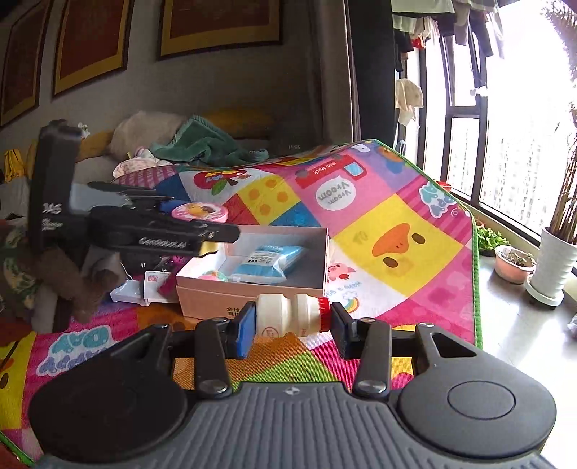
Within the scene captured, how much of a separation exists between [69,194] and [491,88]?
303.9 centimetres

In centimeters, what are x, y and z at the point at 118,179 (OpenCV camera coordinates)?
(-57.1, -20.9, 73.1)

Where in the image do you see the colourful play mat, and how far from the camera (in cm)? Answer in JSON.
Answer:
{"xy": [396, 245], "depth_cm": 51.2}

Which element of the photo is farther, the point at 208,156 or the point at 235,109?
the point at 235,109

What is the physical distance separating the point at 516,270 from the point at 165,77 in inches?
92.98

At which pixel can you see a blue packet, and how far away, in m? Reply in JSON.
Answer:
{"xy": [267, 258], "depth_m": 0.429}

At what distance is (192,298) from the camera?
0.343 metres

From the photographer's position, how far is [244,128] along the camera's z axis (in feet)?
3.555

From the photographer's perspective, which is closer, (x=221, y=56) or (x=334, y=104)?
(x=334, y=104)

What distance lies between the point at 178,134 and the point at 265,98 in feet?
1.474

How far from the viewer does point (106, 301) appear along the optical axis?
0.377 meters

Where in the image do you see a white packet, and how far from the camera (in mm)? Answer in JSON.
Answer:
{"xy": [155, 290], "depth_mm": 379}

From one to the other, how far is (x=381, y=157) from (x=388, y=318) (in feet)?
1.386

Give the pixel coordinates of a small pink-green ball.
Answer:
(213, 276)

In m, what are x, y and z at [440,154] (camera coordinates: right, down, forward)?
(1.853, -1.106, 2.863)

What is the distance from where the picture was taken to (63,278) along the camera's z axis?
0.472 ft

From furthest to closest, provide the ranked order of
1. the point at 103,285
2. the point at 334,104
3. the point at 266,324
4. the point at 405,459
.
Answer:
the point at 334,104
the point at 103,285
the point at 266,324
the point at 405,459

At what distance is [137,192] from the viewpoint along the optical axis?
9.41 inches

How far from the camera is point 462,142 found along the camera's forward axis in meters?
2.438

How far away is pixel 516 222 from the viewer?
1702 mm

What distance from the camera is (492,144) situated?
6.471ft

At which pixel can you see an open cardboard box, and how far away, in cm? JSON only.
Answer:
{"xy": [216, 296], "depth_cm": 33.4}

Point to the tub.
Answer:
(199,211)
